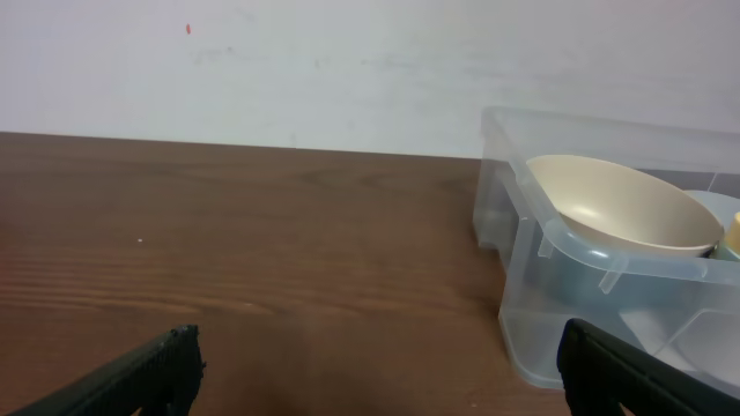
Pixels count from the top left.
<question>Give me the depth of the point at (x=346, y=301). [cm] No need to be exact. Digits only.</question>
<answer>34</answer>
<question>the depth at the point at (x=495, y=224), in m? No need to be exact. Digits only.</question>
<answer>0.40</answer>
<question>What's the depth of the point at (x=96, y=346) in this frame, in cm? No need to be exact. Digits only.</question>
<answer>27</answer>
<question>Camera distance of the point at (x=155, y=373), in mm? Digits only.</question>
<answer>76</answer>
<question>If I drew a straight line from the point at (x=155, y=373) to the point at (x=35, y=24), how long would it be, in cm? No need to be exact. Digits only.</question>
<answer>65</answer>
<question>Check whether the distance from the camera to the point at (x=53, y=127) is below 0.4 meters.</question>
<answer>no</answer>
